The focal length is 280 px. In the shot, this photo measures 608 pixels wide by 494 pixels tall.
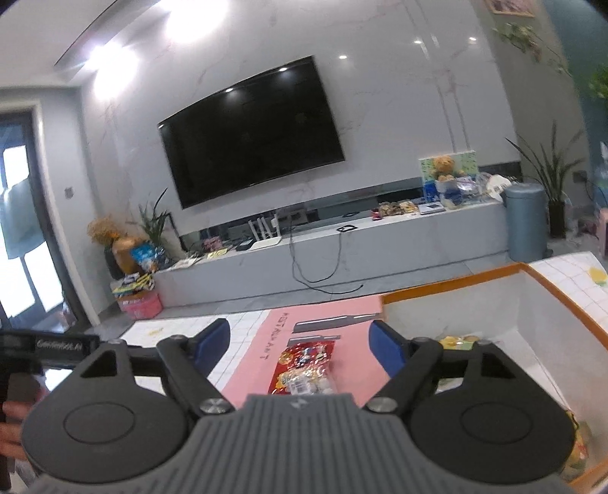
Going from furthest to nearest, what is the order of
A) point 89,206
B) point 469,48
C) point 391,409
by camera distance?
1. point 89,206
2. point 469,48
3. point 391,409

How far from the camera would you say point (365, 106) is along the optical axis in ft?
4.93

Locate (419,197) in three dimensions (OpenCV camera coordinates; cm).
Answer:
(74.2, -36.1, 164.6)

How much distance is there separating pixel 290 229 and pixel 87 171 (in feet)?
7.01

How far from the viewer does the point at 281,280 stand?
1.73 metres

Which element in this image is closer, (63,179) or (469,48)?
(469,48)

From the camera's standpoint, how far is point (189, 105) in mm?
1715

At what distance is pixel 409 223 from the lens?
1.44m

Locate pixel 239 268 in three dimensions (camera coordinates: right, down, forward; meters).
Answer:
(-0.383, 0.078, 1.774)

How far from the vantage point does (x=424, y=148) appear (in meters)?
1.51

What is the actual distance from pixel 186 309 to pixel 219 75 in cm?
167.3

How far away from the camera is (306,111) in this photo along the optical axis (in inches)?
59.50

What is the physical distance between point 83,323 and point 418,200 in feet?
9.92

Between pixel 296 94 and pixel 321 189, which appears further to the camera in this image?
pixel 321 189

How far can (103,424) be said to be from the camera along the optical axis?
0.132ft

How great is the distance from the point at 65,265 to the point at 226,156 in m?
1.87

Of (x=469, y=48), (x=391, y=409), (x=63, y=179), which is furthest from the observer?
(x=63, y=179)

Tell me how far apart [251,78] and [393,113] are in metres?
0.89

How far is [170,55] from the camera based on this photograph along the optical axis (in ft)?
5.28

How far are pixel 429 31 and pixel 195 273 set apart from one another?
2242mm

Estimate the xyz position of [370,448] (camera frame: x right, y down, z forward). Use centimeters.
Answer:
(1.3, 3.6, 4.4)

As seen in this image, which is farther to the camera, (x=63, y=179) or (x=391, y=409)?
(x=63, y=179)

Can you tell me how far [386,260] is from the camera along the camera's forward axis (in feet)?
5.07
